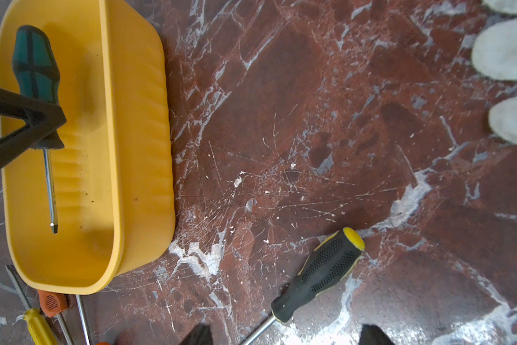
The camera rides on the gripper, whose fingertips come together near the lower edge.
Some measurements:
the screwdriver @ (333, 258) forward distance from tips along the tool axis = 2 inches
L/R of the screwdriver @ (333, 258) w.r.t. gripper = Right
